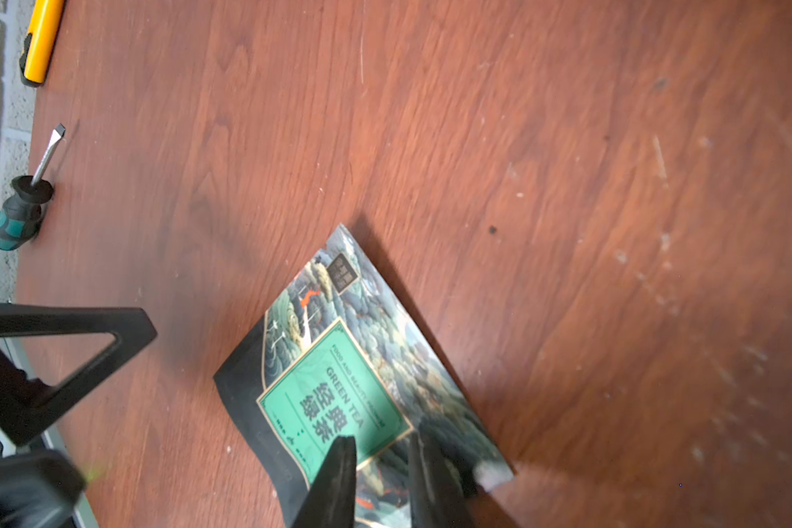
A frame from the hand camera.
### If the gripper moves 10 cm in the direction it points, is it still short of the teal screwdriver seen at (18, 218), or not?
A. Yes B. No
A. Yes

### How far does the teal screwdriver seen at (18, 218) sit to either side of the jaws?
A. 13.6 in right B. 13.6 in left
B. 13.6 in left

